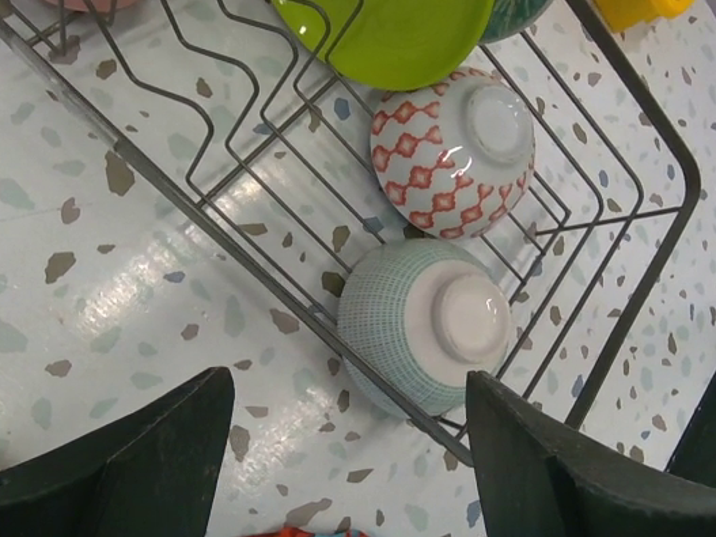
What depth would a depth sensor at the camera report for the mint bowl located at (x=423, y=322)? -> 11.0 inches
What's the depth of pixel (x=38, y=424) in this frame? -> 10.3 inches
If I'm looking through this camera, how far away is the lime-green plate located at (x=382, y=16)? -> 11.9 inches
